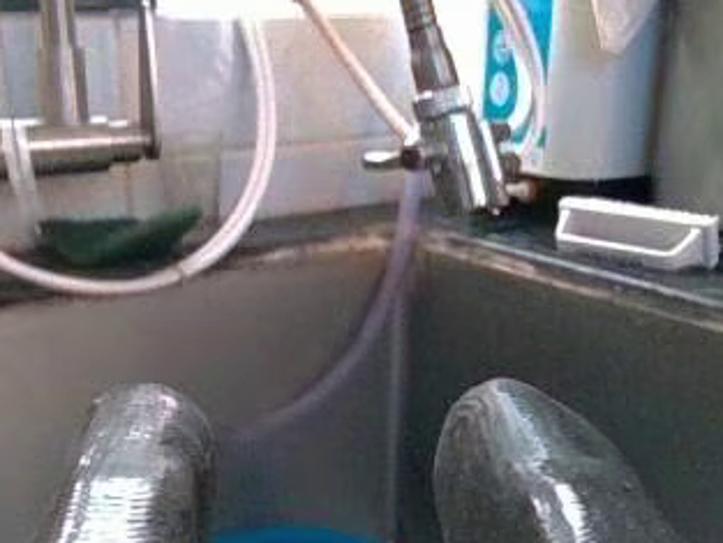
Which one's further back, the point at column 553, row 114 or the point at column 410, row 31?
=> the point at column 553, row 114
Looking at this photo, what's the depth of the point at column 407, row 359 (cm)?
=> around 58.3 centimeters
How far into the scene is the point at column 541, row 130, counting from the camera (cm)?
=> around 56.6 centimeters
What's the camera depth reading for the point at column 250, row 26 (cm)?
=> around 56.1 centimeters
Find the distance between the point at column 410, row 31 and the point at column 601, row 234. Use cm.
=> around 16.7 centimeters
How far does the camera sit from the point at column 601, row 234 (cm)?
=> around 50.3 centimeters
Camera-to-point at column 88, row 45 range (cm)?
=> around 49.7 centimeters
